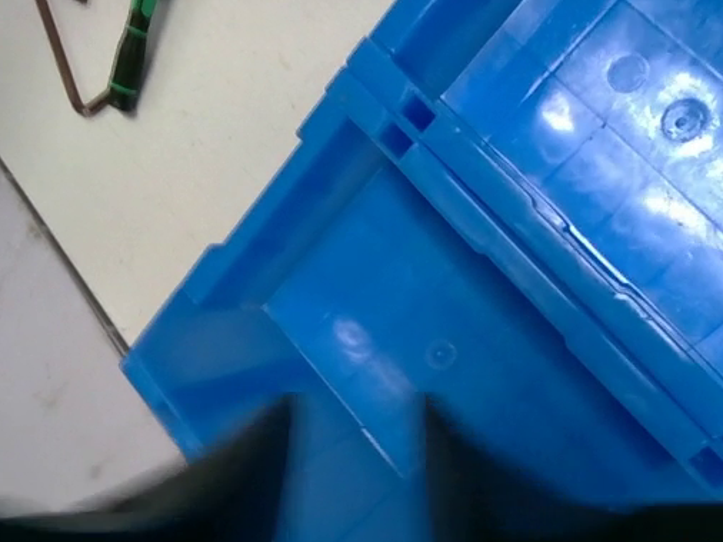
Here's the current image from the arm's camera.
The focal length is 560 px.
the screwdriver left/right of gripper: Left.
the screwdriver z distance from camera: 34cm.
